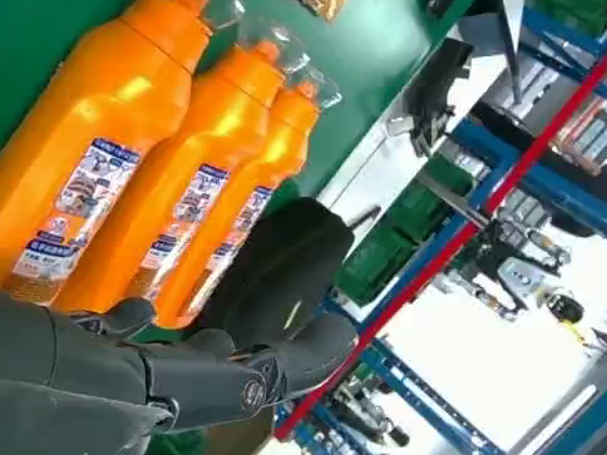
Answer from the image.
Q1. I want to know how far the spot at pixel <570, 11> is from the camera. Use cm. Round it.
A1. 260 centimeters

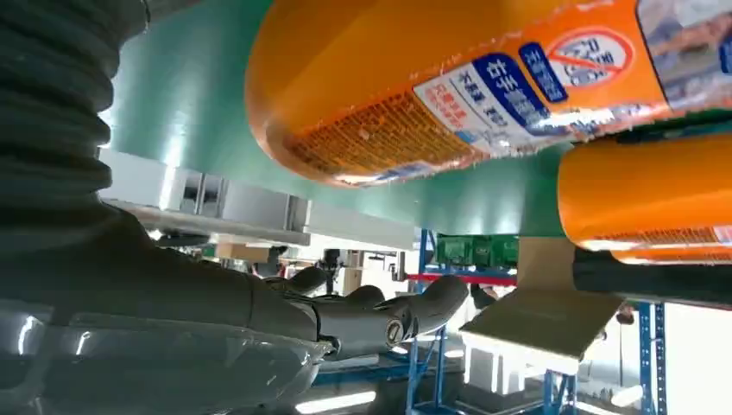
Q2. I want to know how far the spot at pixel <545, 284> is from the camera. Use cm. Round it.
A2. 79 centimeters

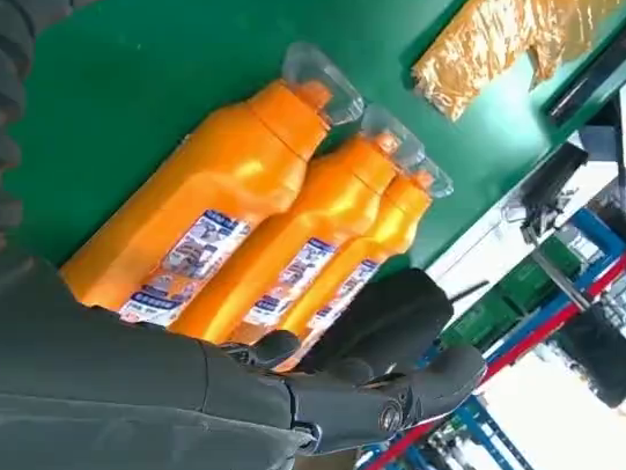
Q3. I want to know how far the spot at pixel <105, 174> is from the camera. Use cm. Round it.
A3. 32 centimeters

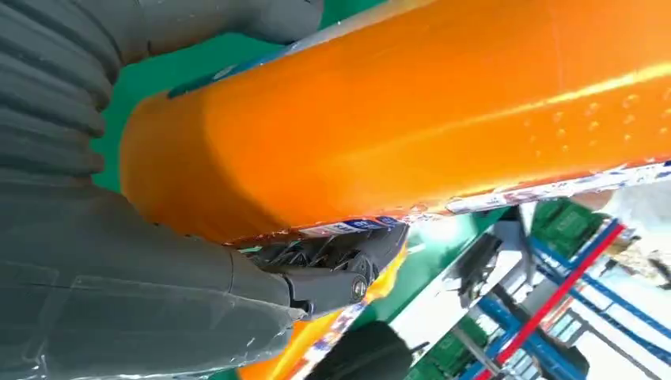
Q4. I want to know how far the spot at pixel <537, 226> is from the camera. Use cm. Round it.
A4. 255 centimeters

